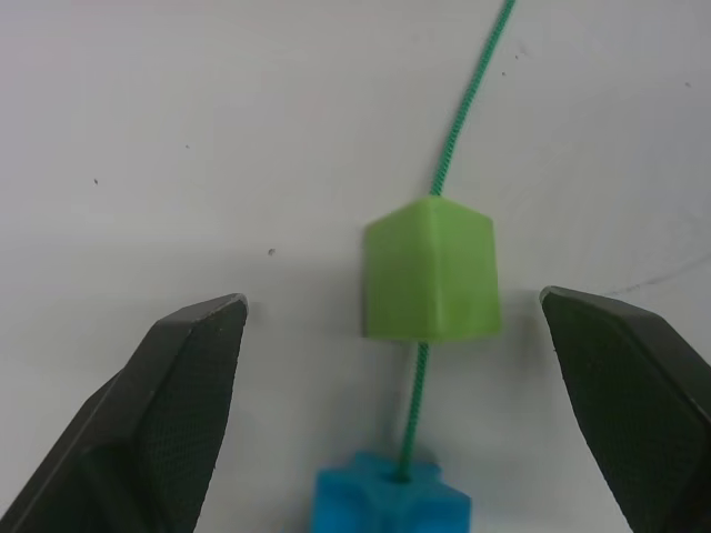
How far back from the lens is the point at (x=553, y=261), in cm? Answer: ~10.8 centimetres
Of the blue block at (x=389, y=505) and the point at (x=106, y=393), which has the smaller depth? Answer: The point at (x=106, y=393)
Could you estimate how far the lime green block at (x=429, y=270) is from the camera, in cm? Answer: ~8.4 centimetres
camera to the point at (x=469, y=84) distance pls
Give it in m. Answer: ~0.112 metres
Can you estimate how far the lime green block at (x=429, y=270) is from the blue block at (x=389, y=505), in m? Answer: ~0.045 metres
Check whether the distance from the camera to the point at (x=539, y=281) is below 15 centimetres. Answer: Yes
